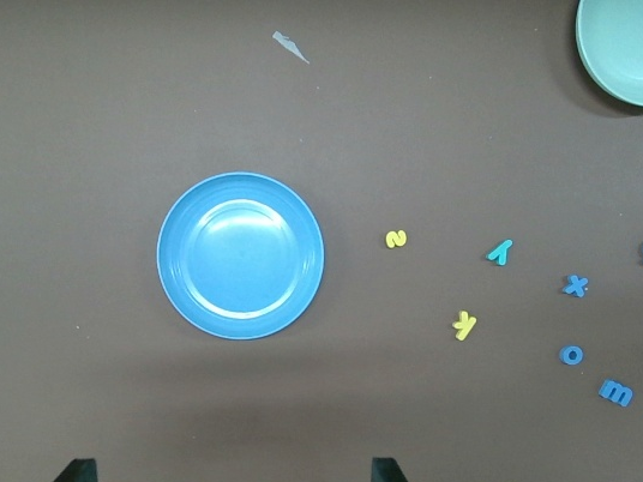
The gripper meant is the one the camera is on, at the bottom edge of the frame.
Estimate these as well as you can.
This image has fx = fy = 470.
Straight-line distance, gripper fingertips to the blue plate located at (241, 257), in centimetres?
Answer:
41.7 cm.
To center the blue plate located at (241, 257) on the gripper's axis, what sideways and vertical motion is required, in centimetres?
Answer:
Left: 1.9 cm, up: 7.0 cm.
